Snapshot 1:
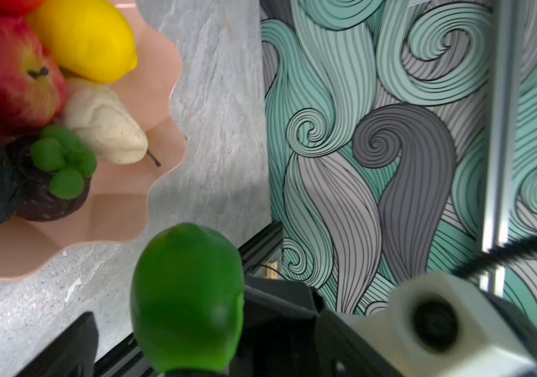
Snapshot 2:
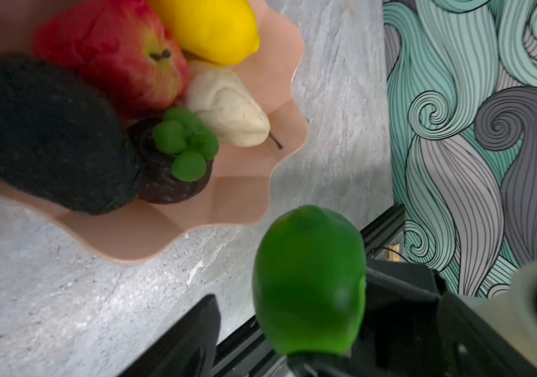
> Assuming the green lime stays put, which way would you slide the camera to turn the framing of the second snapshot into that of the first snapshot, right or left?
Right
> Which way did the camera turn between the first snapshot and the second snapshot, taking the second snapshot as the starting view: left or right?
Right
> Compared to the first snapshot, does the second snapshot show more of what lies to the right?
No
